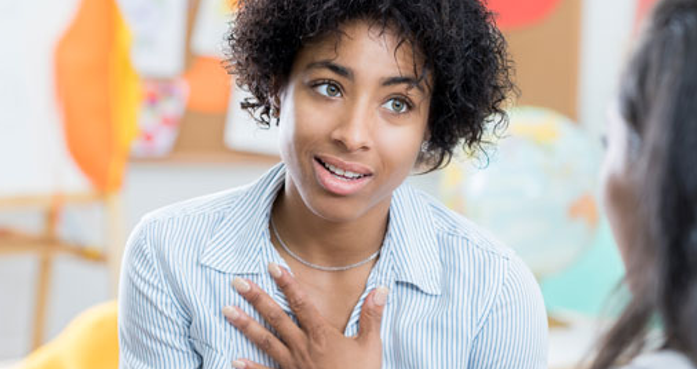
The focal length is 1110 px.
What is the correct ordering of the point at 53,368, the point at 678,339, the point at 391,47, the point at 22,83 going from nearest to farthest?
the point at 678,339 < the point at 391,47 < the point at 53,368 < the point at 22,83

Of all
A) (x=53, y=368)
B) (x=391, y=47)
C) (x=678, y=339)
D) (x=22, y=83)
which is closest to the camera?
(x=678, y=339)

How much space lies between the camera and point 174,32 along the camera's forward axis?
10.9 ft

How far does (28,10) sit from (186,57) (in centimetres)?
56

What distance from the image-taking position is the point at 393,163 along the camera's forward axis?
1162mm

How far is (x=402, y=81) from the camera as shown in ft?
3.78

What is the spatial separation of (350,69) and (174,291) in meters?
0.31

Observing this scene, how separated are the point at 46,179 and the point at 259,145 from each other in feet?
2.33

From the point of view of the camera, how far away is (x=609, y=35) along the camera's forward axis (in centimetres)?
368

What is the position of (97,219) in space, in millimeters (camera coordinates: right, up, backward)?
(-771, -108, -3442)

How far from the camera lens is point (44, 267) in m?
3.13

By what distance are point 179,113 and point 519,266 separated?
2.25 metres

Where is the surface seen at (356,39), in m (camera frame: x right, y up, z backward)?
(0.01, 0.15, -1.15)

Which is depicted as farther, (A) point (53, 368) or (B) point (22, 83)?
(B) point (22, 83)

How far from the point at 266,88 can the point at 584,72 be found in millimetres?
2611

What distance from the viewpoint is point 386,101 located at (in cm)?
116

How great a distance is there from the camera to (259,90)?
1.30 meters

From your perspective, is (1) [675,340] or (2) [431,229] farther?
(2) [431,229]

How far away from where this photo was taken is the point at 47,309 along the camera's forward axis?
3364 mm

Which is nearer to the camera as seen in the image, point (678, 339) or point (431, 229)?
point (678, 339)

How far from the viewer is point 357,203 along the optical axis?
117cm

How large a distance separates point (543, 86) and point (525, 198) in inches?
47.7

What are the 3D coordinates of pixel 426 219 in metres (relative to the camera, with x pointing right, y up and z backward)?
(0.09, -0.04, -1.28)
